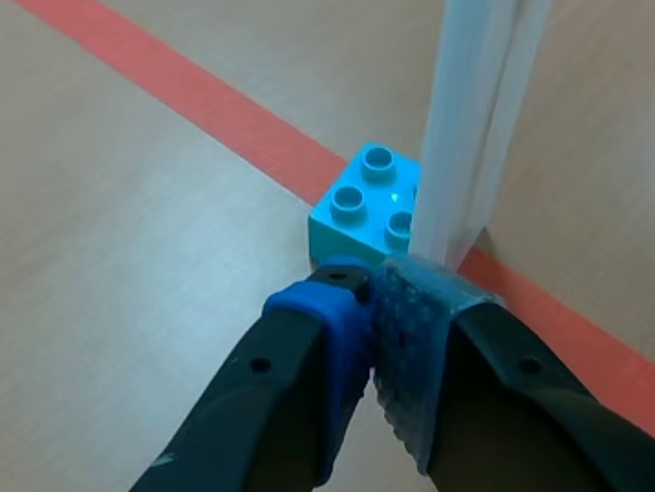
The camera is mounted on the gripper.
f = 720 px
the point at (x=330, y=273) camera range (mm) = 119
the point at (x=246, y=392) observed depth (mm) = 84
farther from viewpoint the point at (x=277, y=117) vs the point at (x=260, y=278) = point at (x=277, y=117)
